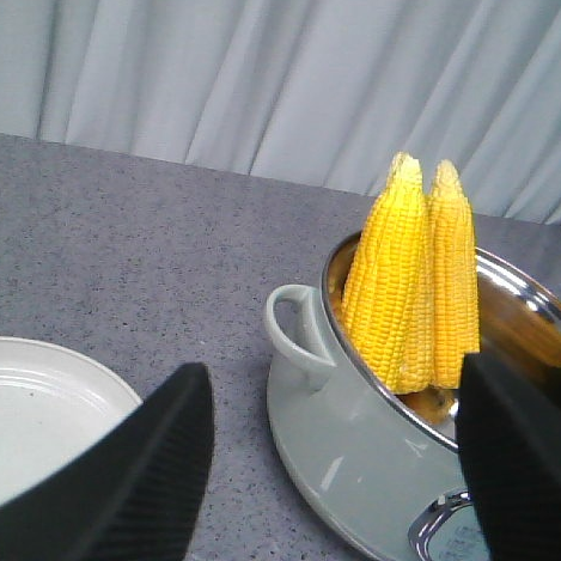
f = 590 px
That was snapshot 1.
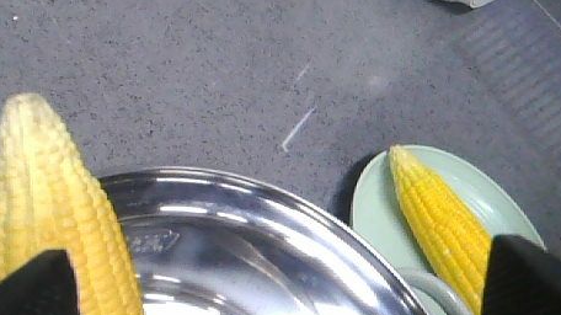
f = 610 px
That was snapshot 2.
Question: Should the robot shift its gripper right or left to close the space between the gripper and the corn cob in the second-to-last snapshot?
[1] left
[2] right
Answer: [2] right

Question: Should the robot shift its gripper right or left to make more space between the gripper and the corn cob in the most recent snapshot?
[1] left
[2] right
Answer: [1] left

